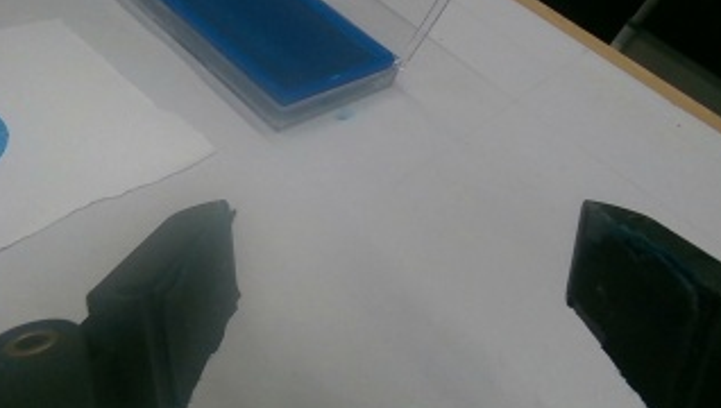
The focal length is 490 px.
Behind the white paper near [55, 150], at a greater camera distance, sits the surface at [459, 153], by 3.0 inches.
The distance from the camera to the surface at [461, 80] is 12.2 inches.
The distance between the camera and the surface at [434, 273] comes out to 7.7 inches.
